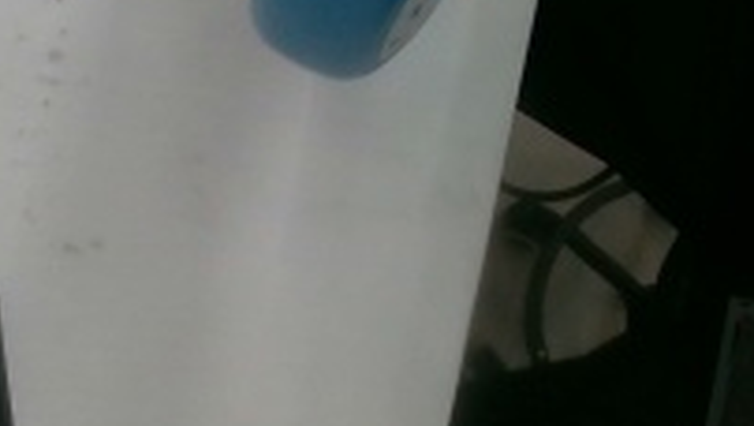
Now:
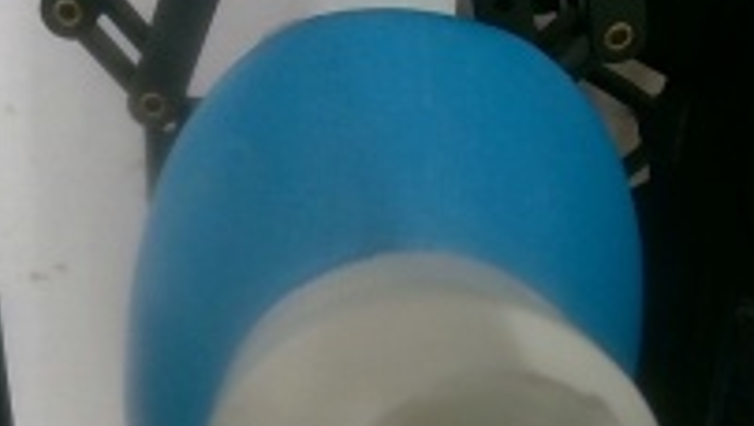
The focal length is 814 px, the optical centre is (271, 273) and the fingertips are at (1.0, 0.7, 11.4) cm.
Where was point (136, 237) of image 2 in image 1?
[178, 229]
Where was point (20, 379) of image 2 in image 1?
[23, 373]
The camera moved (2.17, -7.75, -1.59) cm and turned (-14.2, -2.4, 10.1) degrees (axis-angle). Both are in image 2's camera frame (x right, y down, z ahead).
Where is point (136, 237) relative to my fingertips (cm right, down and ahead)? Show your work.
Match in image 1: (178, 229)
Lens distortion: small
Without the rotation = (178, 229) rotated by (14.2, 2.4, -10.1) degrees = (184, 36)
Disparity in y = 36 − 237 = -201 px
Pixels from centre = 36 − 273 = -237 px
Depth = (focal length × move down − pixels from centre × move ahead) ÷ disparity = (814 × (-7.75) − (-237) × (-1.59)) ÷ (-201) = (-6308.5 − 376.83) ÷ (-201) = -6685.33 ÷ (-201) = 33.3 cm
Right of the camera = (x − centre x) × depth ÷ focal length = (136 − 271) × 33.3 ÷ 814 = -5.5 cm
Down from the camera = (y − centre y) × depth ÷ focal length = (237 − 273) × 33.3 ÷ 814 = -1.5 cm
Offset = (right, down, depth) − fingertips = (-5.5, -1.5, 33.3) − (1.0, 0.7, 11.4) = (-6.5, -2.2, 21.9) cm
Between the fingers? no
